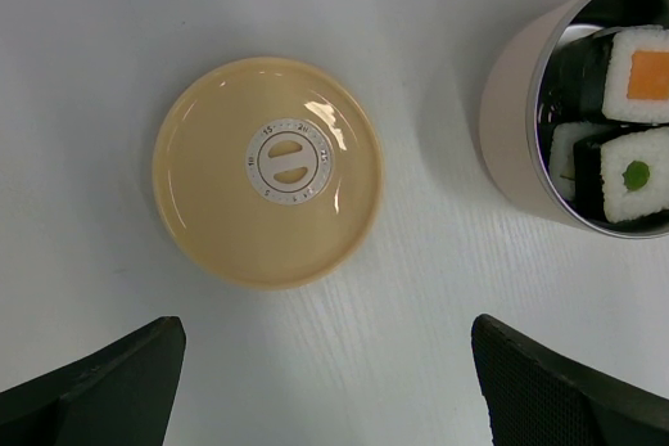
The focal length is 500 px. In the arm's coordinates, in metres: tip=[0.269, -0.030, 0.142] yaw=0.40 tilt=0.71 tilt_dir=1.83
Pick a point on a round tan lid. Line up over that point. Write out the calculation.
Round tan lid: at (269, 154)
Going straight down, the gripper lands at: (299, 262)
Offset right in the picture ≈ -0.014 m
Offset up in the picture ≈ 0.056 m
Picture right, in the arm's axes = (cos(yaw), sin(yaw)) = (cos(0.40), sin(0.40)) = (0.921, 0.389)
Picture up, in the arm's axes = (-sin(yaw), cos(yaw)) = (-0.389, 0.921)
Move = offset right × picture right + offset up × picture up = -0.014 × (0.921, 0.389) + 0.056 × (-0.389, 0.921) = (-0.035, 0.046) m
New position = tip + move = (0.269, -0.030) + (-0.035, 0.046) = (0.234, 0.016) m
Distance to move = √((-0.035)² + 0.046²) = 0.058 m
Lined up before moving (within 0.02 m)? 0.058 ≥ 0.02, so no
